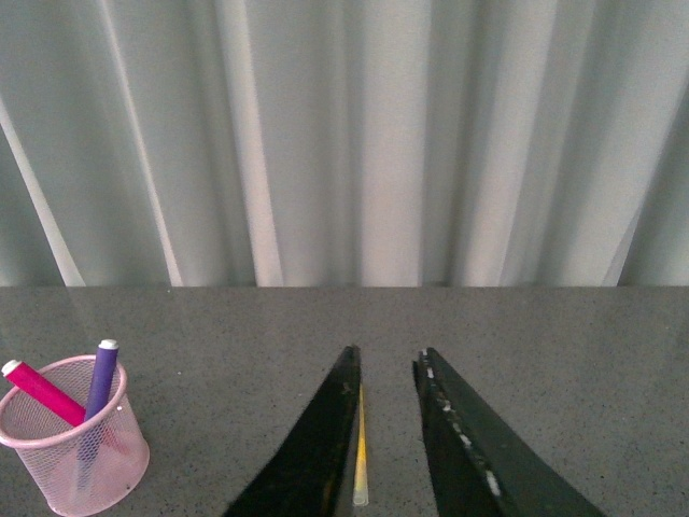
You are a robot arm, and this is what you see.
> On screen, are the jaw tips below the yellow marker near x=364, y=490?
No.
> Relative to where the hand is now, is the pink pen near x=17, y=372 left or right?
Easy: left.
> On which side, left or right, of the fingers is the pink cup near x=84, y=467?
I'm going with left.
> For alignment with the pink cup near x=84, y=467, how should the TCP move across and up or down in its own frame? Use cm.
Shift 20.2cm left and 22.0cm down.
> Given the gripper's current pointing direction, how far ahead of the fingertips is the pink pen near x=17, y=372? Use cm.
Close to 15.5cm.
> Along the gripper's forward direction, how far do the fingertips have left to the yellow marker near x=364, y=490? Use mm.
135mm ahead.
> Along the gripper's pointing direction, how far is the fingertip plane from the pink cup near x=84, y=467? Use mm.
Around 121mm forward.
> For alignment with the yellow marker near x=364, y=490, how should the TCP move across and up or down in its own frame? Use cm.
You'd move 0.8cm right and 26.9cm down.
